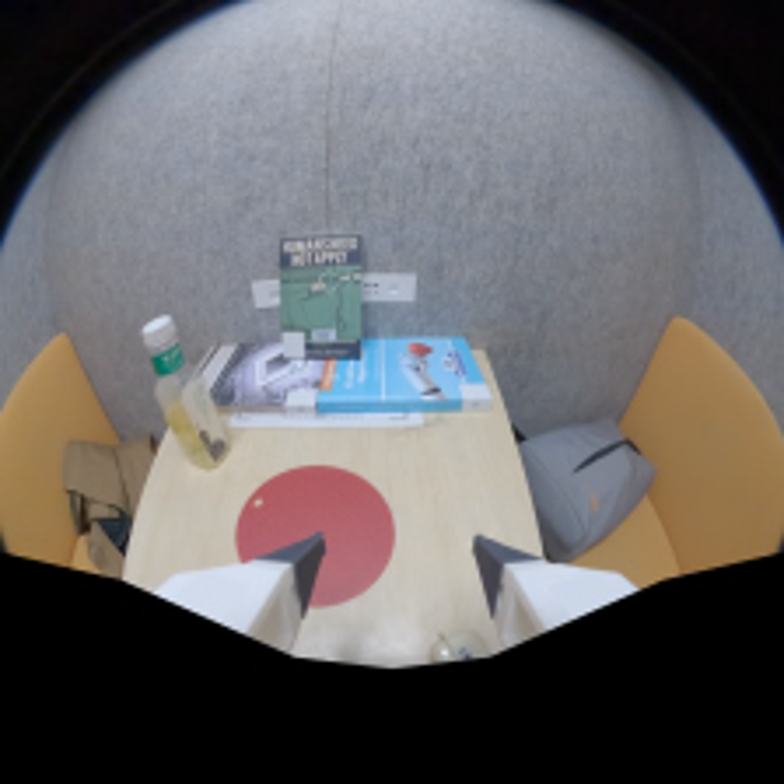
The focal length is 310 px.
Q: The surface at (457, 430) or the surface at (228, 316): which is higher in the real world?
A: the surface at (228, 316)
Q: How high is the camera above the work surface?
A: 30.2cm
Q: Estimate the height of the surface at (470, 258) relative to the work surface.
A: 18.6cm
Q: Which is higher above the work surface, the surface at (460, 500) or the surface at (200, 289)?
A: the surface at (200, 289)
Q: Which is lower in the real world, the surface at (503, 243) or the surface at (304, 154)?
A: the surface at (503, 243)
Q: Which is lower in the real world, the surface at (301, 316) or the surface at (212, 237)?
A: the surface at (301, 316)
